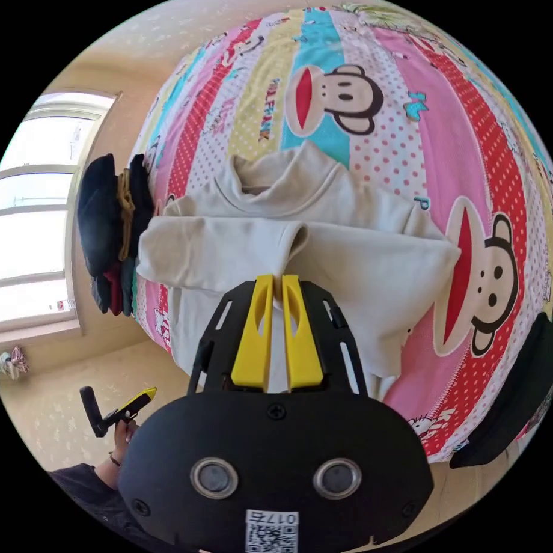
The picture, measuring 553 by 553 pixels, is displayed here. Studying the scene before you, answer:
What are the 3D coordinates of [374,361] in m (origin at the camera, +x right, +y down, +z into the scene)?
(0.111, 0.095, 0.156)

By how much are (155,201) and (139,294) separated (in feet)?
1.072

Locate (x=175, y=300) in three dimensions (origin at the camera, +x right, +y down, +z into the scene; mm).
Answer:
(-227, 53, 335)

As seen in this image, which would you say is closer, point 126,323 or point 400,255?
point 400,255

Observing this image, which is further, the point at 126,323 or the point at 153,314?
the point at 126,323

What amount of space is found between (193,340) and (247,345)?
318 millimetres

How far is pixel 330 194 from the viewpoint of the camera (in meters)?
0.188

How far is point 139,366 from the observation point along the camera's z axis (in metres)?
0.972

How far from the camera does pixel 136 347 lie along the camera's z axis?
44.73 inches

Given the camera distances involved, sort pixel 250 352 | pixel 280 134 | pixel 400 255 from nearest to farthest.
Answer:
1. pixel 250 352
2. pixel 400 255
3. pixel 280 134

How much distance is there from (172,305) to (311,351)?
372 mm

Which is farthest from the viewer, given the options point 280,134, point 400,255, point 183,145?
point 183,145

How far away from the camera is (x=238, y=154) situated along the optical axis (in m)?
0.254

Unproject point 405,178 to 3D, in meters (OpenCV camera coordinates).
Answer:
(0.168, -0.129, 0.159)

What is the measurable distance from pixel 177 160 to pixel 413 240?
52.2 centimetres

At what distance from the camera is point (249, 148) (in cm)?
24.4

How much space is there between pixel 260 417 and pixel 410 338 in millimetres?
217

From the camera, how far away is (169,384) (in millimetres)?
940

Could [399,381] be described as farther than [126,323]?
No

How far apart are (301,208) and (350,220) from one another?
64mm

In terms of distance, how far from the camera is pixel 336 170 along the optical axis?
6.84 inches

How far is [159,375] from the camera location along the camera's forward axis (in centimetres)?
97.9

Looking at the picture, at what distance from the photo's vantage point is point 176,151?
339 millimetres
